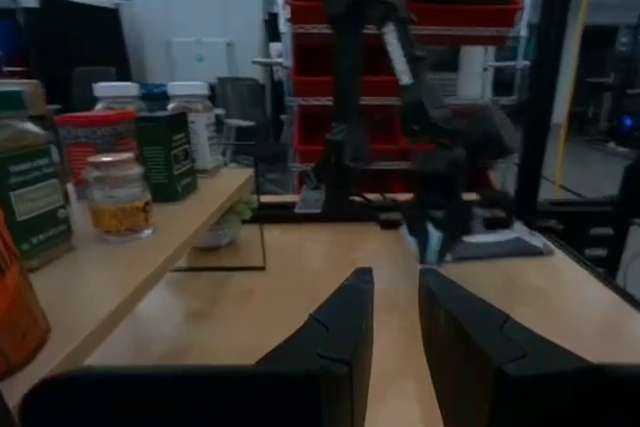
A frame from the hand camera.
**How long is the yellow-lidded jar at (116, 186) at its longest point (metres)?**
approximately 0.062 metres

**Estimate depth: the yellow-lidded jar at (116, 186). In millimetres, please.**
approximately 272 millimetres

